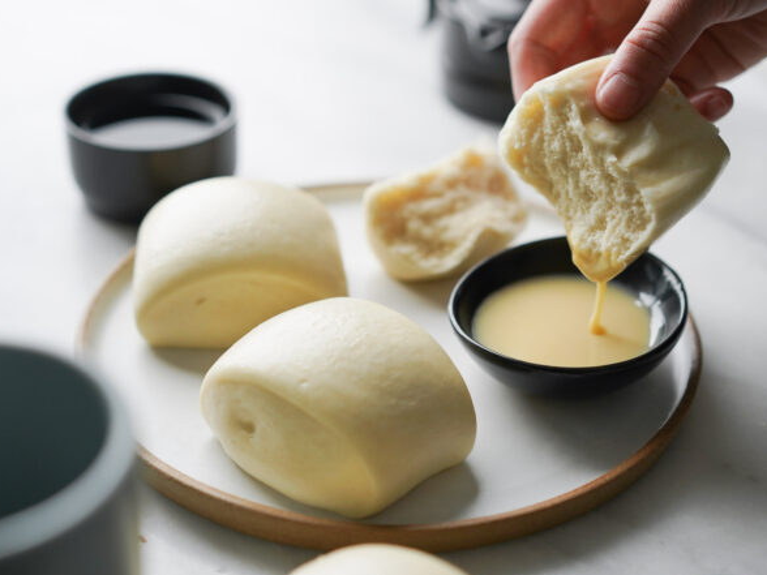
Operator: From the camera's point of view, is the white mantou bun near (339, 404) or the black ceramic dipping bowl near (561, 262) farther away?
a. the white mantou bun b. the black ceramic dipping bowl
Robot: b
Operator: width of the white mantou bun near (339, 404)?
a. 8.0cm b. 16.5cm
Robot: a
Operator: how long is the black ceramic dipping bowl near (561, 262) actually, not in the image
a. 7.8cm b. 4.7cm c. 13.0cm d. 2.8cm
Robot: a
